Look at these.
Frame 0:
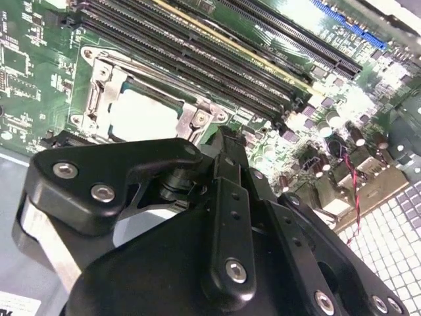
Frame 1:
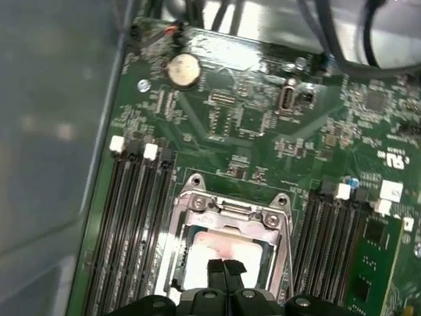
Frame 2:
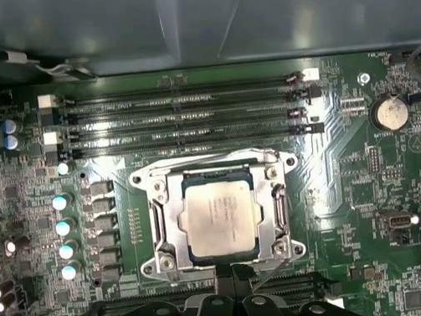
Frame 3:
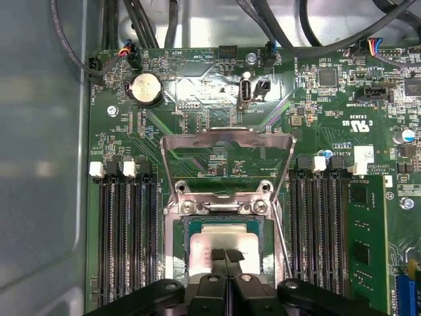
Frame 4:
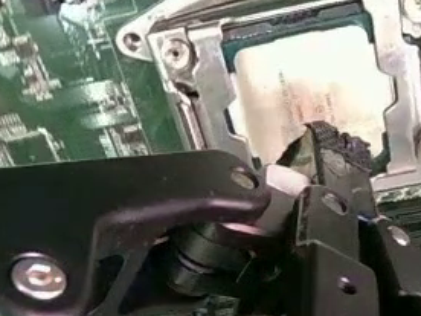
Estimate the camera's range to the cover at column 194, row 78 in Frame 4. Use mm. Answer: The distance between the camera and the cover at column 194, row 78 in Frame 4 comes out to 183 mm.
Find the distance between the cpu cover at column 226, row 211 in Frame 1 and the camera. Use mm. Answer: The distance between the camera and the cpu cover at column 226, row 211 in Frame 1 comes out to 192 mm.
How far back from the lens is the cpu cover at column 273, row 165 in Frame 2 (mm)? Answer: The cpu cover at column 273, row 165 in Frame 2 appears at a camera distance of 201 mm.
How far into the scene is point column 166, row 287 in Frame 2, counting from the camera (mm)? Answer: The estimated depth of point column 166, row 287 in Frame 2 from the camera is 206 mm.
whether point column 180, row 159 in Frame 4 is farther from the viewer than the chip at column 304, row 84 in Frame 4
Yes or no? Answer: no
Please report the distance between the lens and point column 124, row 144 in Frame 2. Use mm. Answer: The range from the camera to point column 124, row 144 in Frame 2 is 198 mm.
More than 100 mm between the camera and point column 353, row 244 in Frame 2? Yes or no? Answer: yes
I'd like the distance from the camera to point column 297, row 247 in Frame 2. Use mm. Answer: The z-distance from the camera to point column 297, row 247 in Frame 2 is 210 mm.
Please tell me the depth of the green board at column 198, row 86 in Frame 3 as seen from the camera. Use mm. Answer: The range from the camera to the green board at column 198, row 86 in Frame 3 is 178 mm.
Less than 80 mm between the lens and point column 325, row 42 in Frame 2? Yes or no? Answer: no
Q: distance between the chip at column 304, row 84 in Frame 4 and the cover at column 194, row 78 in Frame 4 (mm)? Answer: As the crow flies, the chip at column 304, row 84 in Frame 4 to the cover at column 194, row 78 in Frame 4 is 33 mm.
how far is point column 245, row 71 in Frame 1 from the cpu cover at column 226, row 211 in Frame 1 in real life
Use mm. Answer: Point column 245, row 71 in Frame 1 lies at a distance from the cpu cover at column 226, row 211 in Frame 1 of about 90 mm.
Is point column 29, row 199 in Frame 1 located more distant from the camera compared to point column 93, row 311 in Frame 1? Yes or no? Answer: no
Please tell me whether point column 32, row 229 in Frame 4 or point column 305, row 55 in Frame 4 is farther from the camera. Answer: Comparing point column 305, row 55 in Frame 4 and point column 32, row 229 in Frame 4, the more distant object is point column 305, row 55 in Frame 4.
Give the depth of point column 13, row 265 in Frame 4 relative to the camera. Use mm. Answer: The depth at point column 13, row 265 in Frame 4 is 71 mm.
